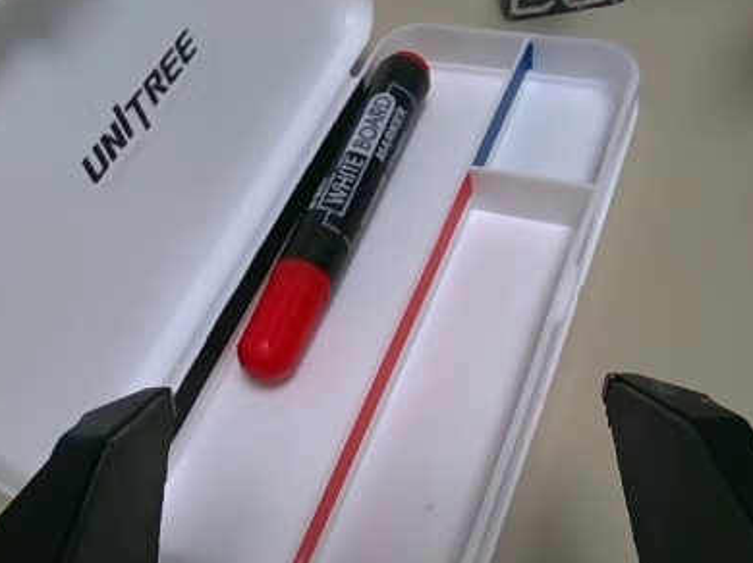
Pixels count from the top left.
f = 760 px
Query: open gripper how much for the marker near <327, 232>?
a: 29 millimetres
b: 16 millimetres
Result: b
Query: Range to the lid near <27, 238>?
a: 171 millimetres
b: 80 millimetres
c: 363 millimetres
Result: a
Query: Depth to the marker near <327, 232>, please.
a: 211 millimetres
b: 312 millimetres
c: 461 millimetres
d: 682 millimetres
Result: a
